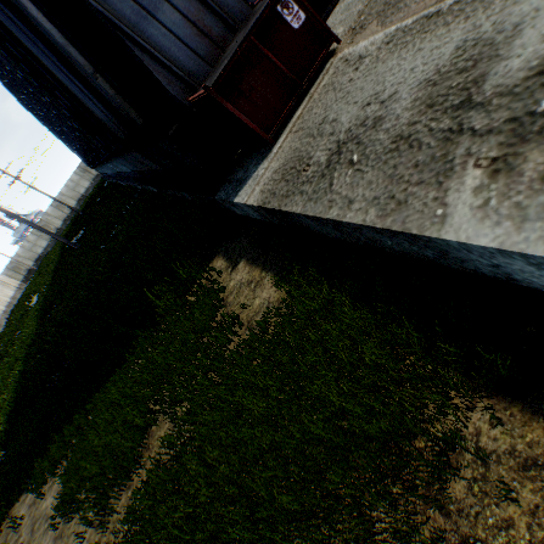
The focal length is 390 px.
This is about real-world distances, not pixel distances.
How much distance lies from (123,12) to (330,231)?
487 cm

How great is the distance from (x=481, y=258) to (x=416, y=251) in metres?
0.64

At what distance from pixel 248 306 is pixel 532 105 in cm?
385

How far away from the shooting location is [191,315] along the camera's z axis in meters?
6.36

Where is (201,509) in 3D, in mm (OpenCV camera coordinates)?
(-607, 2113, 3839)

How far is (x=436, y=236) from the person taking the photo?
7.65 ft

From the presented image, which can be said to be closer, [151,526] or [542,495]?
[542,495]

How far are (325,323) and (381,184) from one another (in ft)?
4.76

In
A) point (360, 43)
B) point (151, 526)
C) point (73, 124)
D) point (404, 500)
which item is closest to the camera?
point (404, 500)

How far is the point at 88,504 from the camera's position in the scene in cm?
580

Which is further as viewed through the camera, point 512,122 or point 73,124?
point 73,124

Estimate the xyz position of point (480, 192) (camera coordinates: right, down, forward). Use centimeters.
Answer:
(126, -48, 221)

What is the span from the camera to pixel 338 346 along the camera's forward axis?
11.3 feet

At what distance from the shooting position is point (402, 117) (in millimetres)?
3247

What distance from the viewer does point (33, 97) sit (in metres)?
19.5

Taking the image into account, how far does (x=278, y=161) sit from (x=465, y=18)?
8.77 feet

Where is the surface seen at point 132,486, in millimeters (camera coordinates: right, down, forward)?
(-1739, 2685, 5474)

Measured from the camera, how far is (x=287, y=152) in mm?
4980

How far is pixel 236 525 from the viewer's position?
3408 mm

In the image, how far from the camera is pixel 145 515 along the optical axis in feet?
15.8

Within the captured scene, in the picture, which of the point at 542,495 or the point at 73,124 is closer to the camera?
the point at 542,495

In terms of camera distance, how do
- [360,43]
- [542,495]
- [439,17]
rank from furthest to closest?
1. [360,43]
2. [439,17]
3. [542,495]

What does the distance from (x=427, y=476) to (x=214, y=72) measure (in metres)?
5.41
